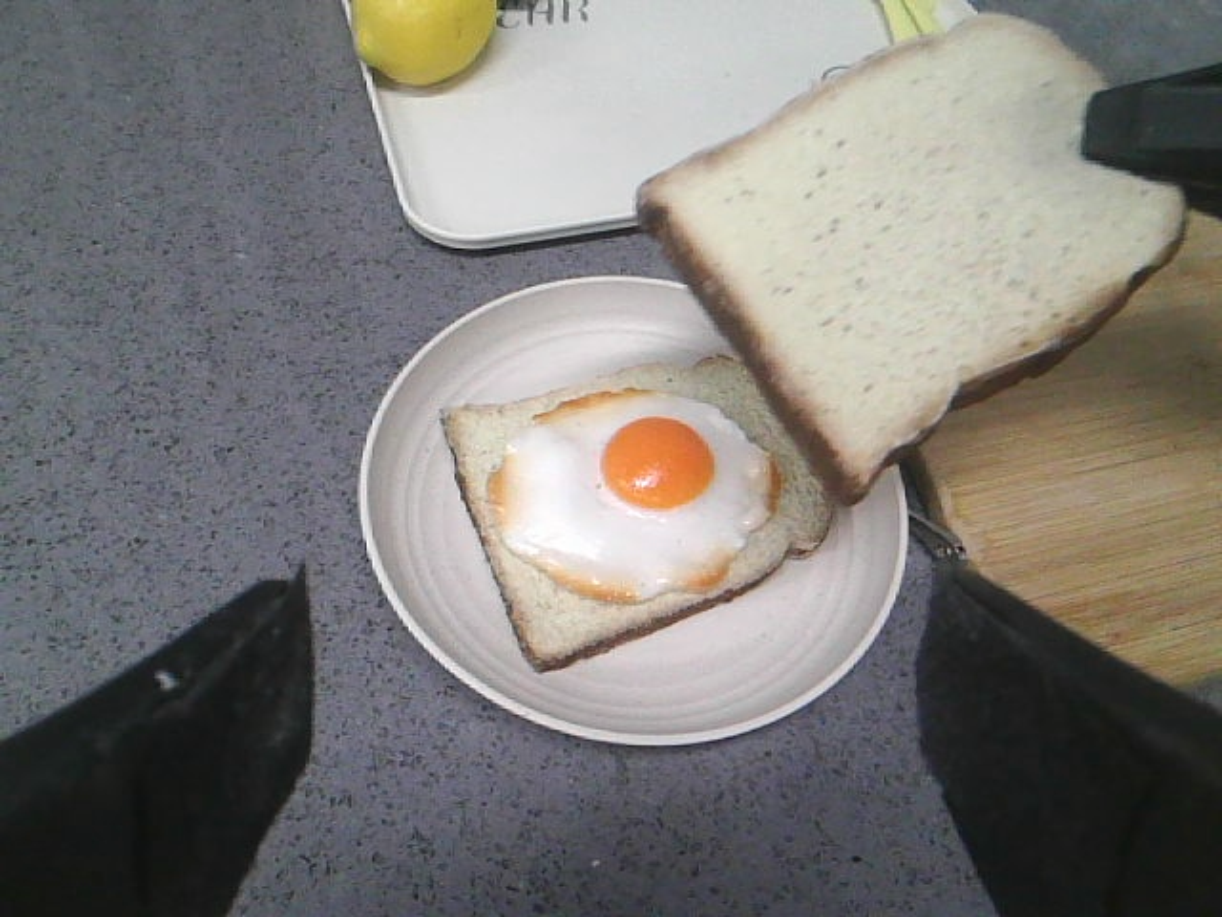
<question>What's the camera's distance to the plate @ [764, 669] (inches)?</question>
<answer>12.6 in</answer>
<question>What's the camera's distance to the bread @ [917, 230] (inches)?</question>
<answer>10.5 in</answer>
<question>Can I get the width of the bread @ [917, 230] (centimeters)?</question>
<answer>12.7 cm</answer>
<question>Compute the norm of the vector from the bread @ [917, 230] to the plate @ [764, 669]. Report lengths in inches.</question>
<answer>6.0 in</answer>
